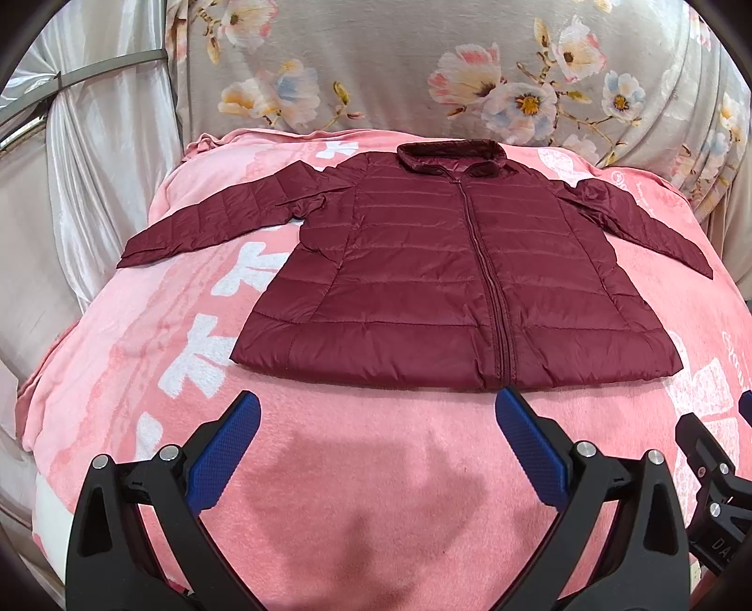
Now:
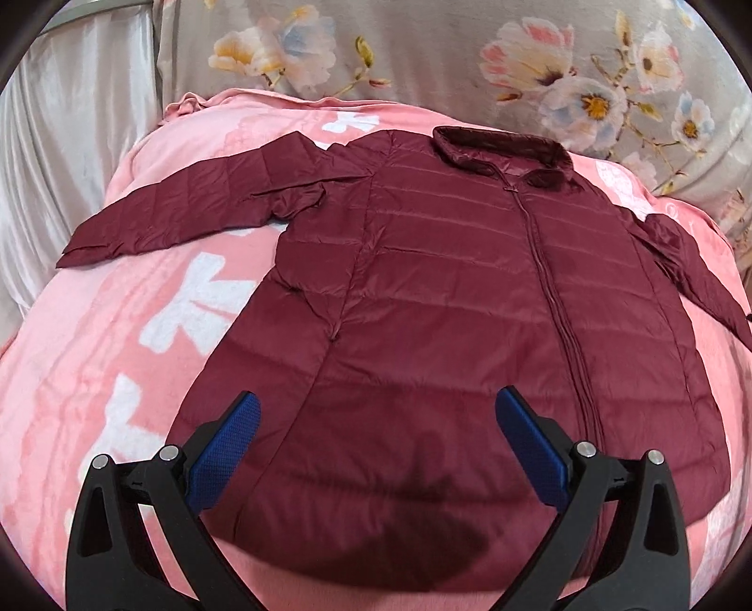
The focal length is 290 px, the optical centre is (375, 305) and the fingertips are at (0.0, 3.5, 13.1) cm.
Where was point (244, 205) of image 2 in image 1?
[271, 212]
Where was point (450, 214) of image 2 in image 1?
[409, 202]
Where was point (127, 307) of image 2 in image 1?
[196, 279]
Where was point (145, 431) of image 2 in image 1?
[222, 337]
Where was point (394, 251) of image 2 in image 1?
[372, 226]
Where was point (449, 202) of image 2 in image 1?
[409, 196]
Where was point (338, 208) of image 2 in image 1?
[335, 207]
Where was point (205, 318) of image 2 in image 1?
[259, 274]
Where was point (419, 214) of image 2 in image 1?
[388, 204]
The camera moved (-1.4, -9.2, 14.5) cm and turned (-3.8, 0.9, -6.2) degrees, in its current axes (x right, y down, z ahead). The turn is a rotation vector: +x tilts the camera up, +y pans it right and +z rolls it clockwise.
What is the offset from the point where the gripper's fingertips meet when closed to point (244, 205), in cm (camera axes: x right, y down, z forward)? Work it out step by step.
Match in image 1: (271, 212)
Lens distortion: too large to triangulate
Depth by eye ≈ 29.5 cm
Right of the camera ≈ -15.2 cm
Down from the camera ≈ -11.4 cm
From the fingertips = (right, down, depth) - fingertips = (-15.2, -11.4, 29.5) - (0.0, 3.5, 13.1) = (-15.2, -14.9, 16.4) cm
Between the fingers? no
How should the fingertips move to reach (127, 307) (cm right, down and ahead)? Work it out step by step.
Match in image 1: (196, 279)
Lens distortion: too large to triangulate
Depth by eye ≈ 21.1 cm
Right of the camera ≈ -25.0 cm
Down from the camera ≈ 0.3 cm
From the fingertips = (right, down, depth) - fingertips = (-25.0, 0.3, 21.1) - (0.0, 3.5, 13.1) = (-25.0, -3.2, 8.0) cm
Between the fingers? no
